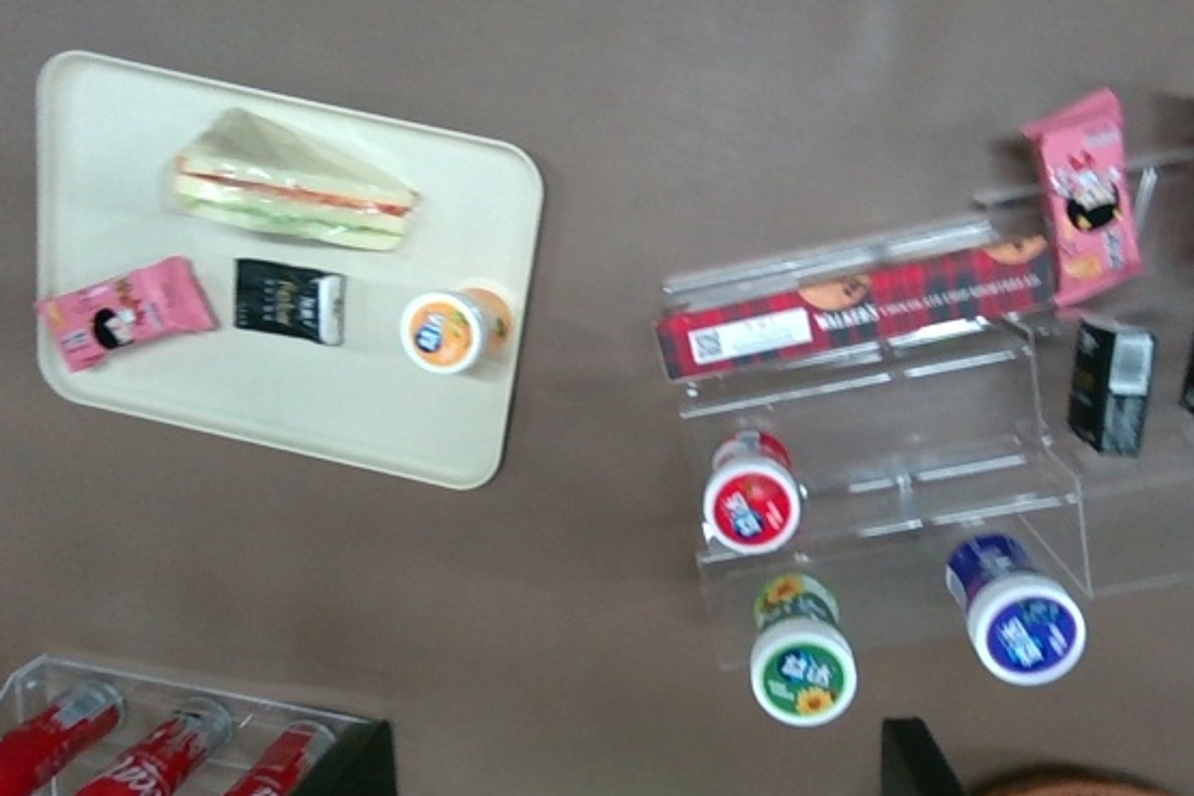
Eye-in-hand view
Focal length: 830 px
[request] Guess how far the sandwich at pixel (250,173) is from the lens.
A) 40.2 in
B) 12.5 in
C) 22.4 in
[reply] C) 22.4 in
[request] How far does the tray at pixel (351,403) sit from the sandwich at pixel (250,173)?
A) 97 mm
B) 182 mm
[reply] B) 182 mm
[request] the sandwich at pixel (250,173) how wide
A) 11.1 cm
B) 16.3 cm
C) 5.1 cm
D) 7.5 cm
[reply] D) 7.5 cm
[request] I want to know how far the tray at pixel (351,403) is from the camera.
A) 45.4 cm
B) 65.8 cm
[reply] B) 65.8 cm
